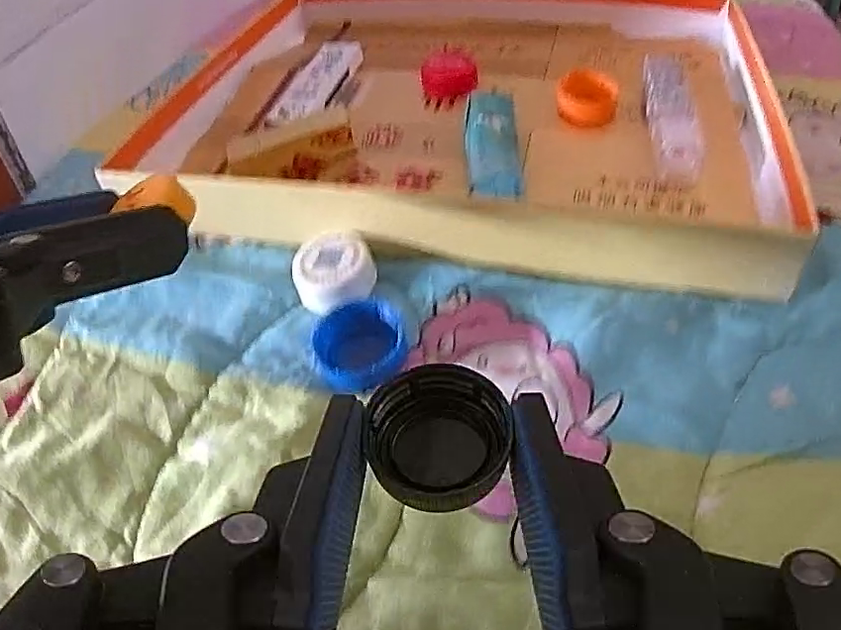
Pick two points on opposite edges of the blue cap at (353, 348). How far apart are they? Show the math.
Physical span ≈ 3.1 cm
Endpoints: (315, 359), (406, 333)
Apparent span = √((406 - 315)² + (359 - 333)²) = 95 px
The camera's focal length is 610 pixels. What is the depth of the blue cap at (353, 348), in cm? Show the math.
Depth = focal length × physical span / apparent span = 610 × 3.1 / 95 = 19.9 cm
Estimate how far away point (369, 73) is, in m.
0.34
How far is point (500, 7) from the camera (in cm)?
37.5
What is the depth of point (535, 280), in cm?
21.5
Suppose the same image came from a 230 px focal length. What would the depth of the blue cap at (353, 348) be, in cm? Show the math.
Depth = focal length × physical span / apparent span = 230 × 3.1 / 95 = 7.5 cm
